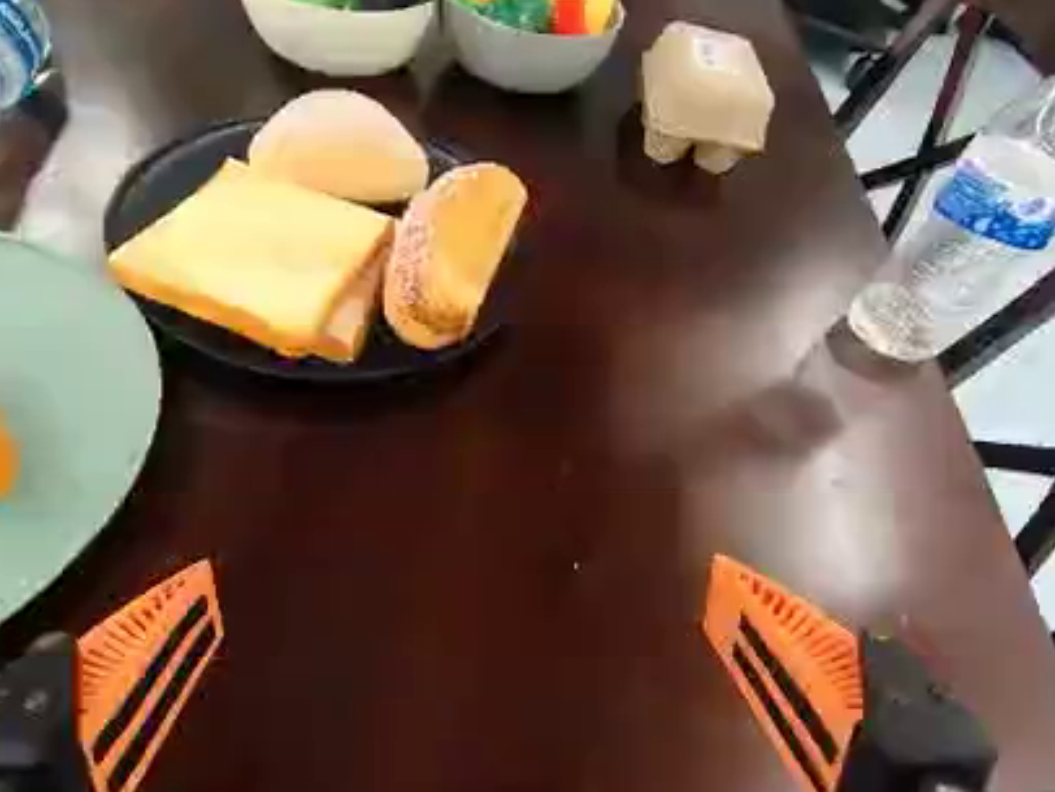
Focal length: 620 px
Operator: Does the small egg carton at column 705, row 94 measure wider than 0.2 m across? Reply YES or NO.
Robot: NO
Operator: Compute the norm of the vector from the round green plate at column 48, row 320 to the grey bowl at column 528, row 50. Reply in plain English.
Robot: A straight line from the round green plate at column 48, row 320 to the grey bowl at column 528, row 50 would be 0.410 m long.
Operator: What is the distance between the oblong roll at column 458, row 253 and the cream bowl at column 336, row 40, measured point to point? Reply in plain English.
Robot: The direct distance between the oblong roll at column 458, row 253 and the cream bowl at column 336, row 40 works out to 0.278 m.
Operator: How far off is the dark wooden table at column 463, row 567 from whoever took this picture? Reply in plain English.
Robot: From the viewpoint of this photo, the dark wooden table at column 463, row 567 is 0.284 m away.
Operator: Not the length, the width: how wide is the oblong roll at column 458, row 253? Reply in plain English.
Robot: The breadth of the oblong roll at column 458, row 253 is about 0.060 m.
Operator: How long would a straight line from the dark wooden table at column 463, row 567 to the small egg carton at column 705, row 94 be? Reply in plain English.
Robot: The distance separating the dark wooden table at column 463, row 567 and the small egg carton at column 705, row 94 is roughly 0.428 m.
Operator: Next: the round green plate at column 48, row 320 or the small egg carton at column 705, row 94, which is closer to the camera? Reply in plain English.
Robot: The round green plate at column 48, row 320 and the small egg carton at column 705, row 94 differ in depth, and the closer of them is the round green plate.
